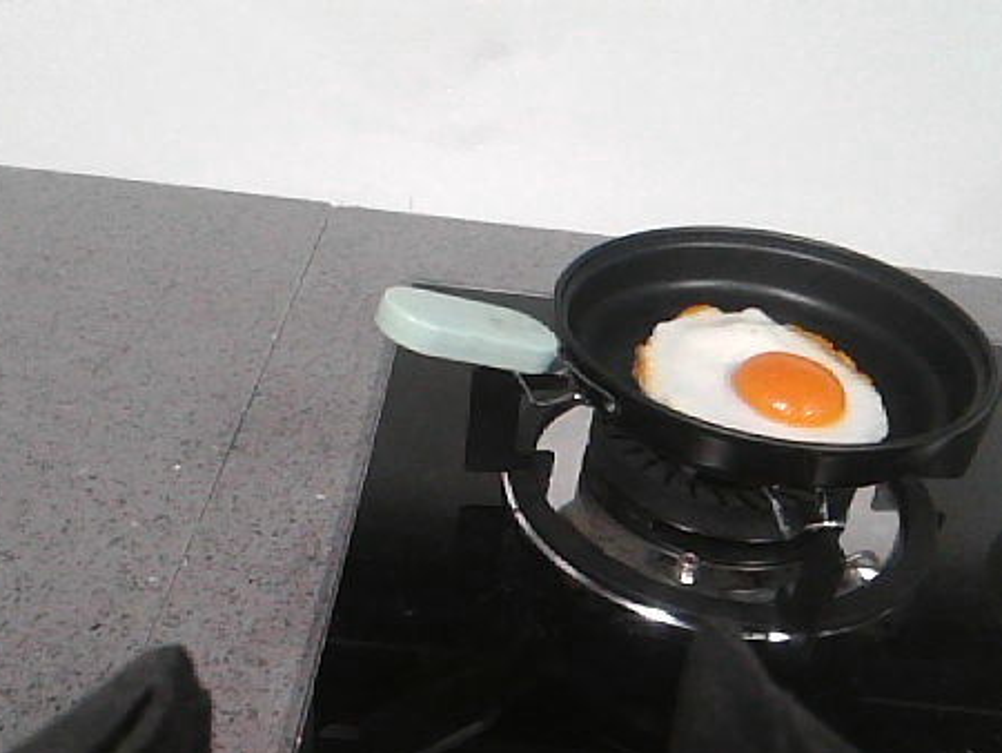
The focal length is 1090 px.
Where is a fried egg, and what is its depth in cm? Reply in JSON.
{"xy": [749, 373], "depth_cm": 40.7}
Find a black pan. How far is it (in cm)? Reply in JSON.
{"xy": [907, 335], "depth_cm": 44.4}
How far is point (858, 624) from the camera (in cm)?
40.8
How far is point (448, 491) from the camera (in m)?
0.46
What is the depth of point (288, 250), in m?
0.64
